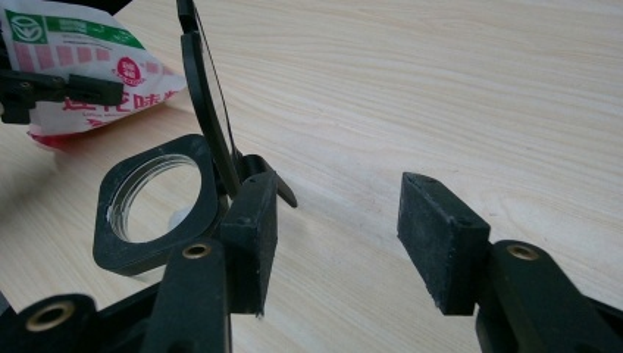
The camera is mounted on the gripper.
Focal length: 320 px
Q: Can you tell how far point (573, 59) is from the camera?
A: approximately 10.5 inches
Q: Point (589, 284) is how far from the camera?
A: approximately 7.2 inches
Q: Please report the distance between the lens and the jar seen at (155, 199).
A: approximately 11.2 inches
